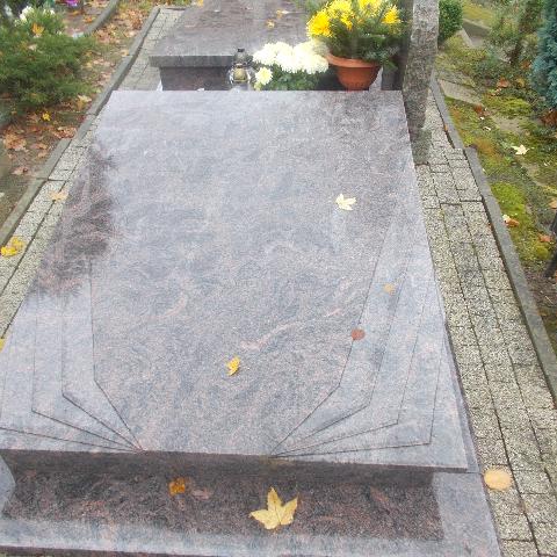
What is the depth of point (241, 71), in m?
2.489
